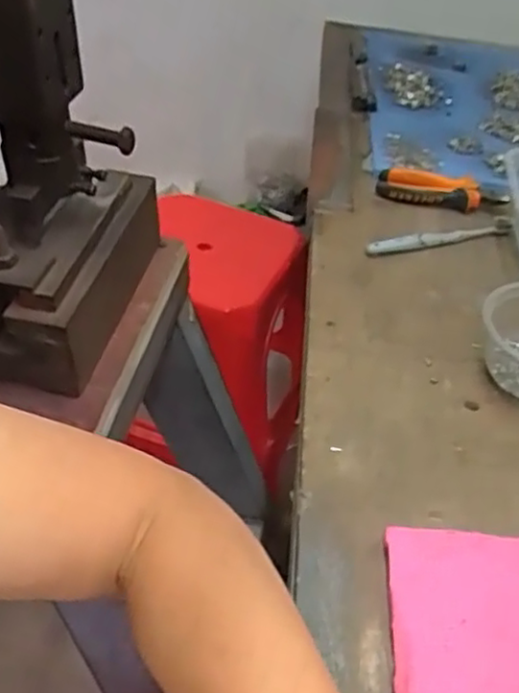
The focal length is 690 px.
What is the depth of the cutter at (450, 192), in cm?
79.3
